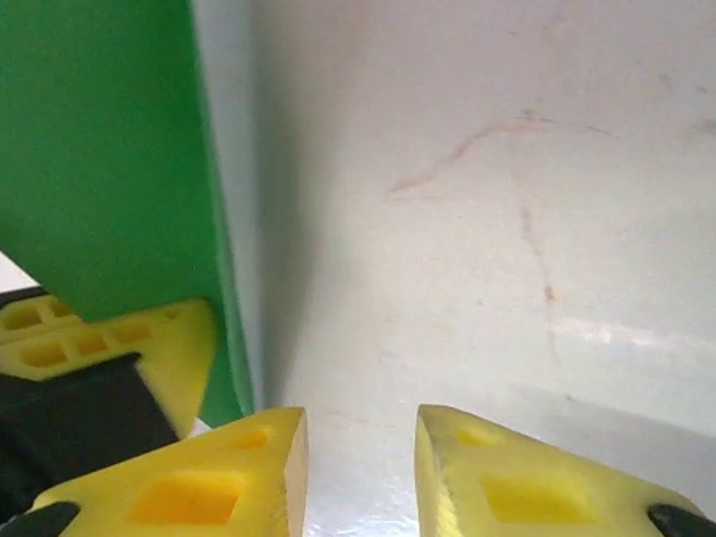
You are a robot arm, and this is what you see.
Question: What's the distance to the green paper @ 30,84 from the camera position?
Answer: 14.2 cm

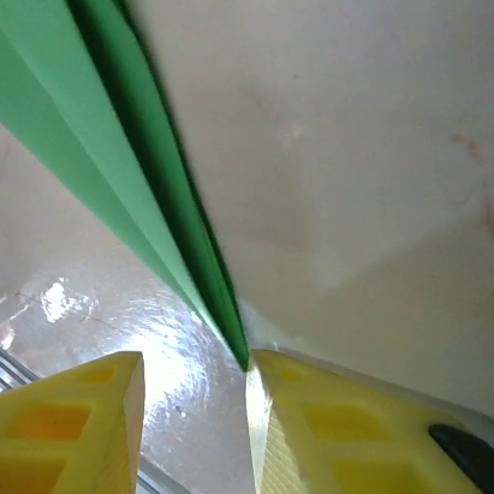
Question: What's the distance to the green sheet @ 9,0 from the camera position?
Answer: 8.9 cm

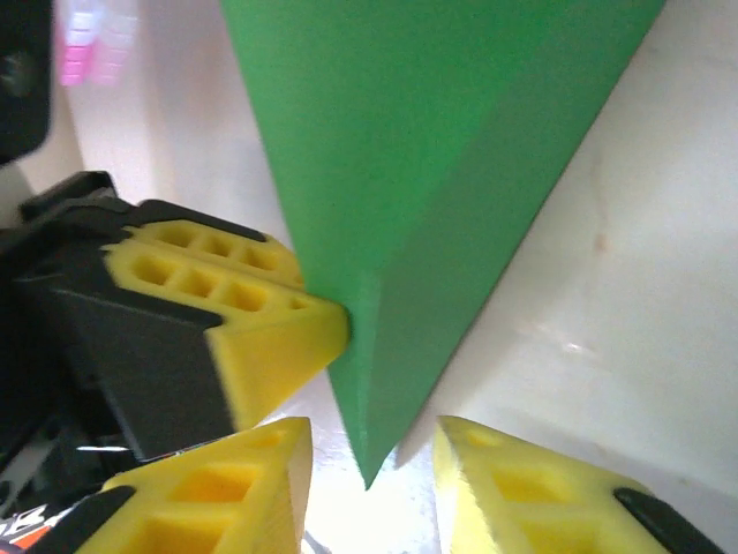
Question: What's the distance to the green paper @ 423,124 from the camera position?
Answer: 8.5 cm

